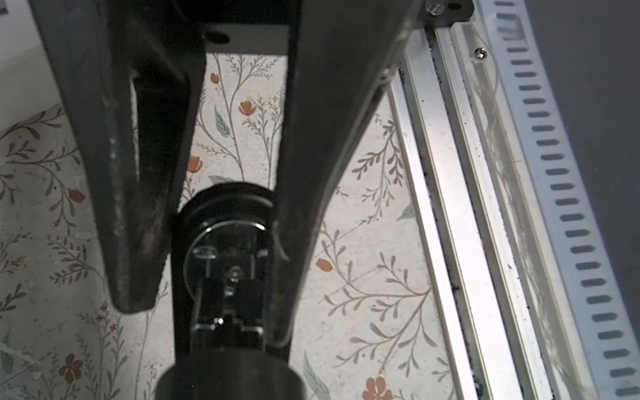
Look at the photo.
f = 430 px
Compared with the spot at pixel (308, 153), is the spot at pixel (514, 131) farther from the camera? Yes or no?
yes
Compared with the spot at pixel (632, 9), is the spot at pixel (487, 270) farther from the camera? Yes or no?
no
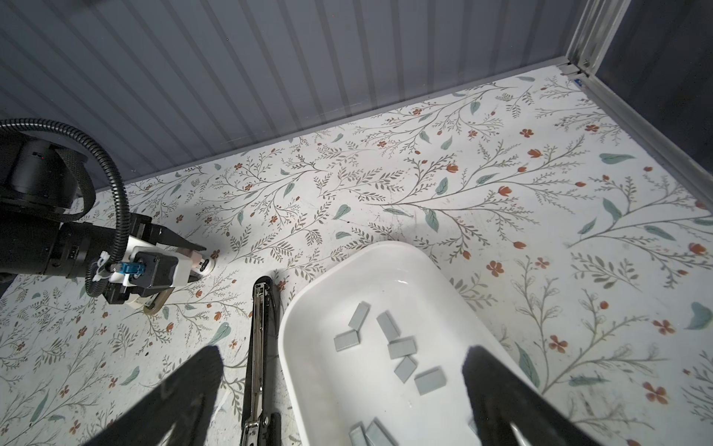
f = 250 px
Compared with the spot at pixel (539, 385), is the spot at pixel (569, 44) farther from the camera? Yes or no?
yes
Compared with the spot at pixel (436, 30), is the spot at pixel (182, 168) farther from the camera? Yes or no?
yes
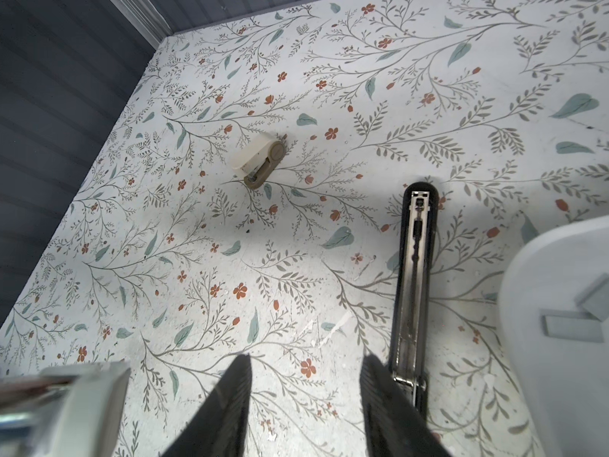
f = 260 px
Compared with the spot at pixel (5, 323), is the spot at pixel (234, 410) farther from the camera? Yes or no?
no
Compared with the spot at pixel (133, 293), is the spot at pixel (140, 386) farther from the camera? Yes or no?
no
